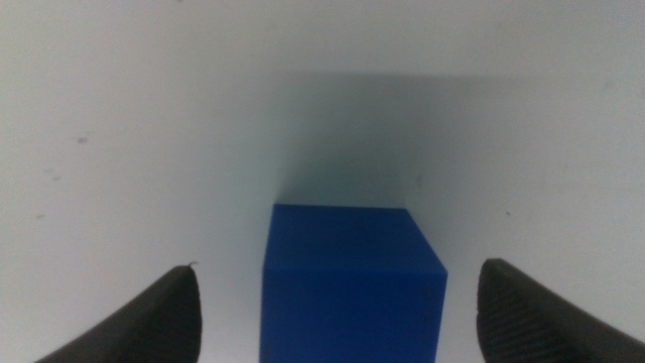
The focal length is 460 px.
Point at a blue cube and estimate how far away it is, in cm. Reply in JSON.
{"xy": [355, 275], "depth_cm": 13.1}
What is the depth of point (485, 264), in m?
0.114
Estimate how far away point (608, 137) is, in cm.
16.9
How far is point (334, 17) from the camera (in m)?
0.156
